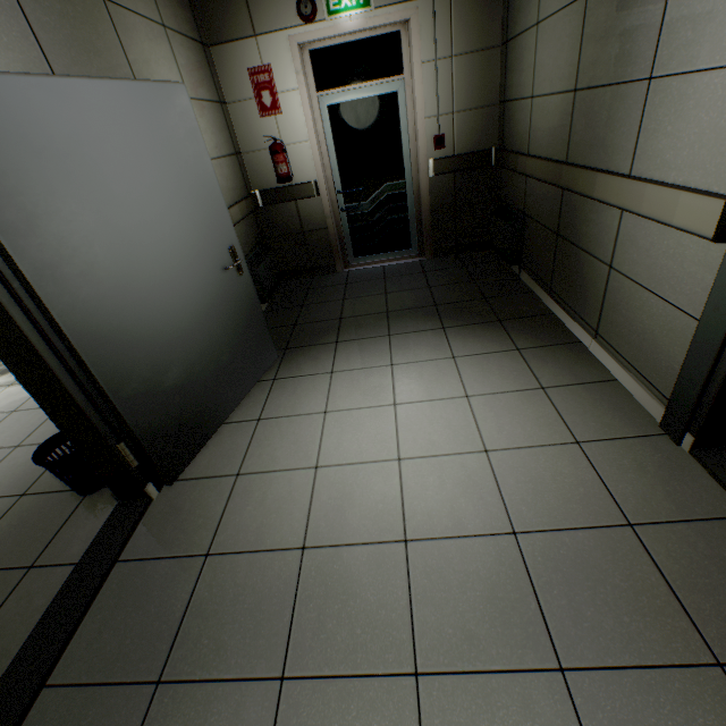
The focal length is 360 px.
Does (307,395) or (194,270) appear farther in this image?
(307,395)

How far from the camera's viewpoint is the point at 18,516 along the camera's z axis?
2254mm

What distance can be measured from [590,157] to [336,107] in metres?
3.01

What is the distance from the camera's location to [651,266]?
1985 millimetres

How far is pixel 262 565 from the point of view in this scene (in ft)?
5.70

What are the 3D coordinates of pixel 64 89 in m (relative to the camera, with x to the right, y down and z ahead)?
(-1.33, -1.21, 1.61)

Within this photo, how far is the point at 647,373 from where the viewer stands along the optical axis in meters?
2.13

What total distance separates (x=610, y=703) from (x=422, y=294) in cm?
342

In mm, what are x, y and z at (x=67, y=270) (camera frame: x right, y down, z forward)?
(-1336, -418, 1641)

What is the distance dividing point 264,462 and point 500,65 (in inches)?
180

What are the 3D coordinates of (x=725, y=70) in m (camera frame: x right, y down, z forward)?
(1.44, -1.16, 1.44)

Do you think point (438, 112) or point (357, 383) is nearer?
point (357, 383)

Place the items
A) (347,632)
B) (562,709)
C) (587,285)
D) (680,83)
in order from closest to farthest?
(562,709) < (347,632) < (680,83) < (587,285)

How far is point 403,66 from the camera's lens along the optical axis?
13.1ft

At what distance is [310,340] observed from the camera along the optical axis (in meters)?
3.55

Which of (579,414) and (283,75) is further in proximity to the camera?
(283,75)

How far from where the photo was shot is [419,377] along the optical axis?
2.78 meters

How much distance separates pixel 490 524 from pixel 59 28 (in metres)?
3.40

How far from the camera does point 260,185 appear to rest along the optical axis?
14.9 feet

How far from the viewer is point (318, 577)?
1646 millimetres

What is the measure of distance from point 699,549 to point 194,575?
2.22 m

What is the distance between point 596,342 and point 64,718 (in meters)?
3.41

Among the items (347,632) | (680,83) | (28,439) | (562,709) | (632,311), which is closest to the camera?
(562,709)
